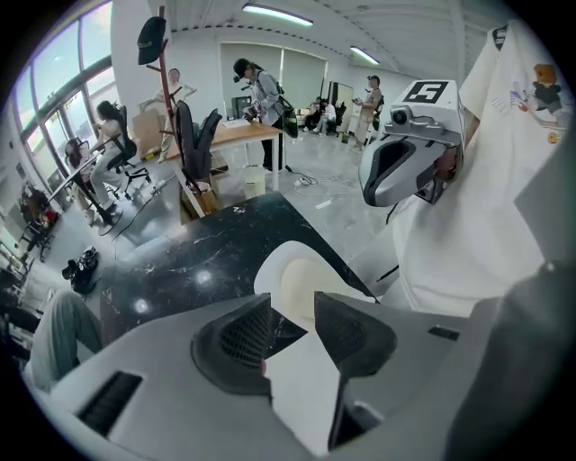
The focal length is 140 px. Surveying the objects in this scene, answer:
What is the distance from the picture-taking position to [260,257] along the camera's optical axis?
0.753ft

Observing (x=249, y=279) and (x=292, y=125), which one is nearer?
(x=249, y=279)

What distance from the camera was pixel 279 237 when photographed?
0.852 ft

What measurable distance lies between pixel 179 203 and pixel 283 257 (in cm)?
142.4

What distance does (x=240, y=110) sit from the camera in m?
2.430

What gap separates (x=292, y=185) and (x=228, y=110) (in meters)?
2.951

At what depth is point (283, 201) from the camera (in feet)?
1.070

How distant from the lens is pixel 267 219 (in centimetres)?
28.6

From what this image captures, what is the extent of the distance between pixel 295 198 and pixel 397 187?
5.252 feet

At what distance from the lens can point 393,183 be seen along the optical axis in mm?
104

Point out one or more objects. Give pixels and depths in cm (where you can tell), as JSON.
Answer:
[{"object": "white soap dish", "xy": [302, 275]}, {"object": "coat stand", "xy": [165, 81]}, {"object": "black marble table", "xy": [188, 261], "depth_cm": 21.1}]

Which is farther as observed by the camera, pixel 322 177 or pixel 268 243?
pixel 322 177

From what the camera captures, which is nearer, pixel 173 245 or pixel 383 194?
pixel 383 194

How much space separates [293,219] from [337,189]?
1.793 m

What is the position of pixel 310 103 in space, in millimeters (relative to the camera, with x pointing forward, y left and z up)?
(3551, -643, 4103)

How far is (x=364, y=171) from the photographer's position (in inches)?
5.20

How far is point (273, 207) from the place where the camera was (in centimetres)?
31.0

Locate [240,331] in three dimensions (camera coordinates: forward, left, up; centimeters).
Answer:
(5.6, 2.5, -5.3)
